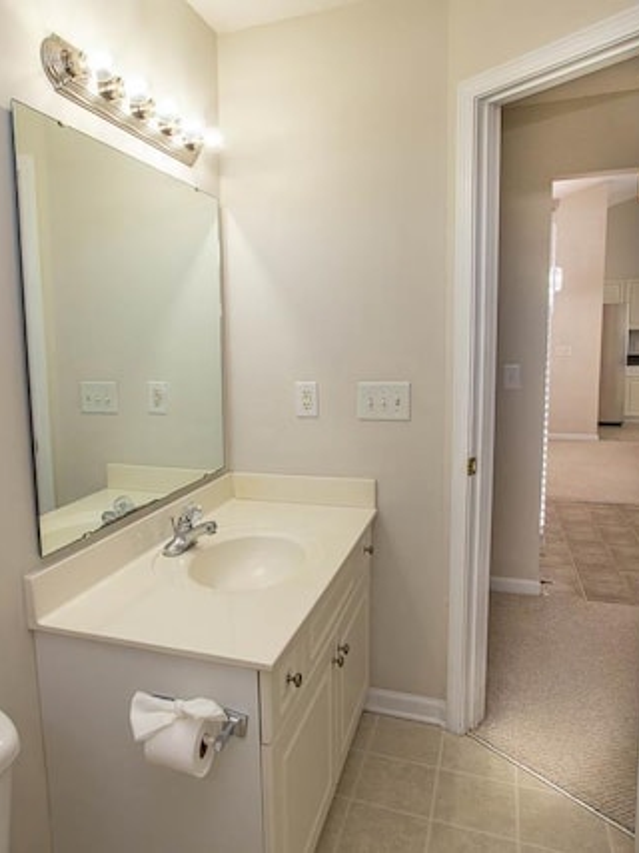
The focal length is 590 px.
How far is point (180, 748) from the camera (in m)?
1.101
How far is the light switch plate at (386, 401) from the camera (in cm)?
200.2
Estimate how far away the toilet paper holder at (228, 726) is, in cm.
116.3
